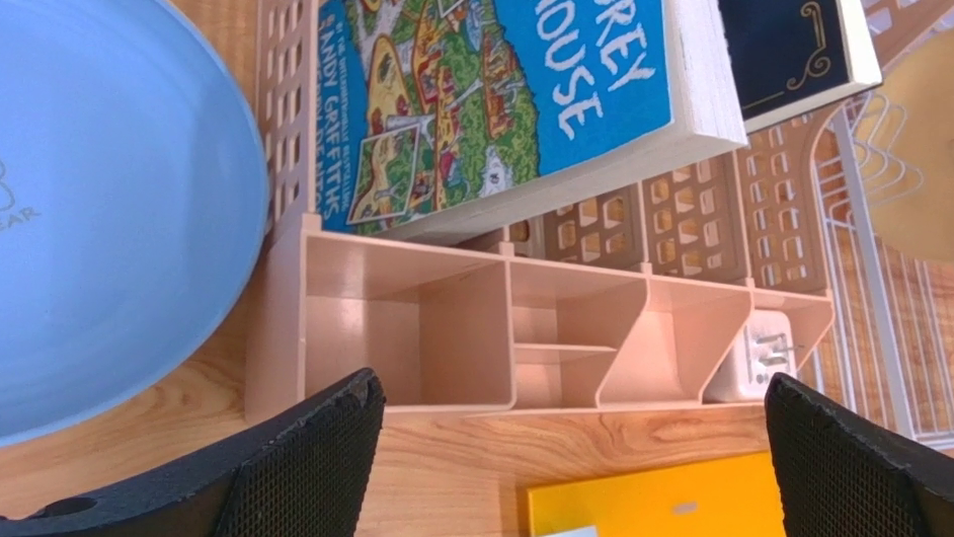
[request] In gripper-forward terms, how far away is the light blue plate at pixel (55,207) from the tips in centimetres?
[reply] Around 10.3 cm
[request] How much lateral travel brings the tool tip in line with the light blue plate at pixel (55,207) in centimetres?
[reply] Left by 19.7 cm
